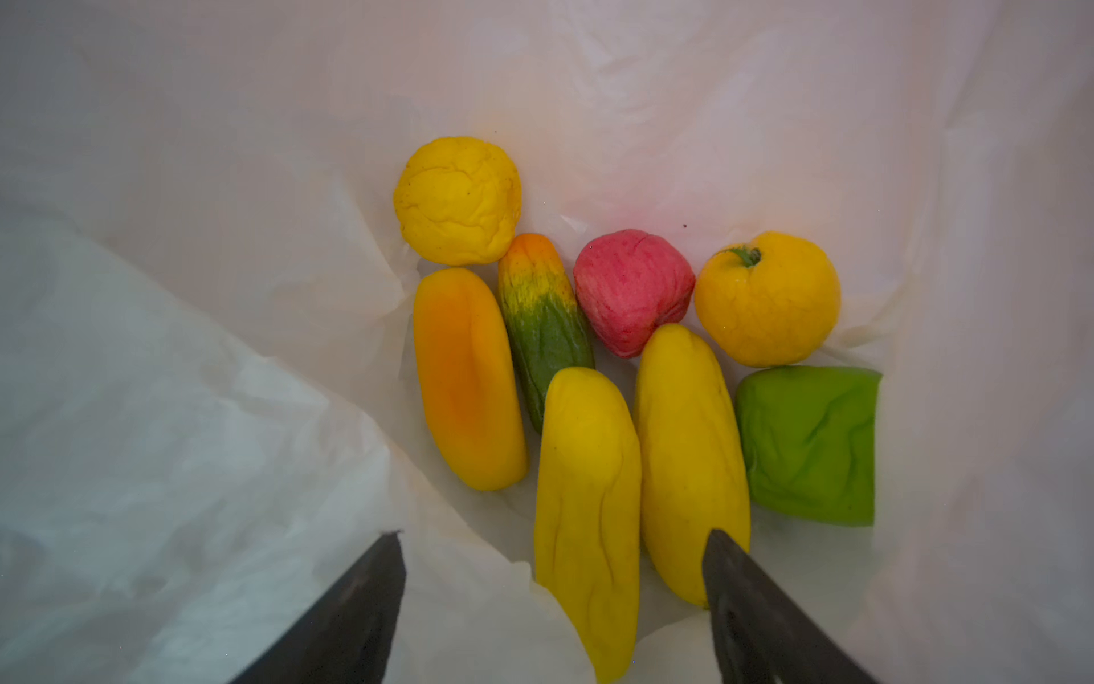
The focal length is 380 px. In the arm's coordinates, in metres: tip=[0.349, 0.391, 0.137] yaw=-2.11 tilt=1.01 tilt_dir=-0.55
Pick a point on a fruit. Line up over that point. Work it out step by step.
Fruit: at (629, 290)
Where the gripper would land: (545, 563)
Offset right in the picture ≈ 0.045 m
Offset up in the picture ≈ 0.117 m
Picture right, in the arm's axes = (cos(yaw), sin(yaw)) = (cos(-2.11), sin(-2.11)) = (-0.513, -0.858)
Picture up, in the arm's axes = (-sin(yaw), cos(yaw)) = (0.858, -0.513)
Move = offset right * picture right + offset up * picture up = 0.045 * (-0.513, -0.858) + 0.117 * (0.858, -0.513) = (0.077, -0.099) m
Goal = tip + move = (0.349, 0.391) + (0.077, -0.099) = (0.426, 0.292) m
Length of the move = sqrt(0.077^2 + (-0.099)^2) = 0.125 m
Lined up before moving (within 0.02 m)? 0.125 >= 0.02, so no
